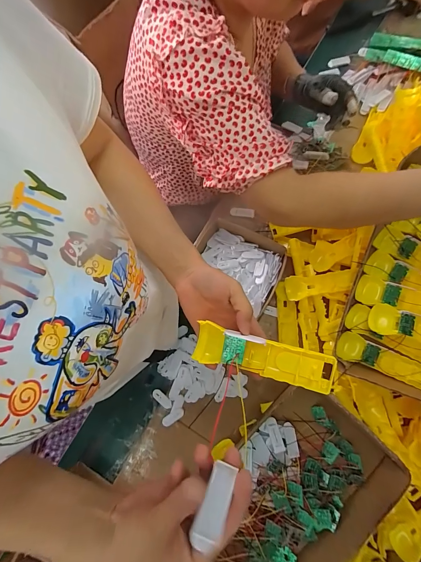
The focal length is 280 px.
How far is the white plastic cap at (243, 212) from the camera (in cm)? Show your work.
Edges: (229, 211), (254, 214)
True size ≈ 6.1 cm
Size in the image = √((254 - 229)² + (214 - 211)²) = 25 px
Distance from the camera = focal length × true size / size in the image = 280 × 6.1 / 25 = 68.3 cm
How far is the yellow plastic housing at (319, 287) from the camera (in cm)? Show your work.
Edges: (284, 287), (354, 279)
True size ≈ 14.6 cm
Size in the image = √((354 - 284)² + (287 - 279)²) = 70 px
Distance from the camera = focal length × true size / size in the image = 280 × 14.6 / 70 = 58.4 cm
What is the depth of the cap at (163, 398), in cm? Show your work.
Edges: (153, 390), (171, 408)
True size ≈ 5.4 cm
Size in the image = √((171 - 153)² + (408 - 390)²) = 25 px
Distance from the camera = focal length × true size / size in the image = 280 × 5.4 / 25 = 60.5 cm
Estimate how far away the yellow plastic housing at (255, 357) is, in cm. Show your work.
Edges: (197, 340), (335, 374)
True size ≈ 16.4 cm
Size in the image = √((335 - 197)² + (374 - 340)²) = 142 px
Distance from the camera = focal length × true size / size in the image = 280 × 16.4 / 142 = 32.3 cm
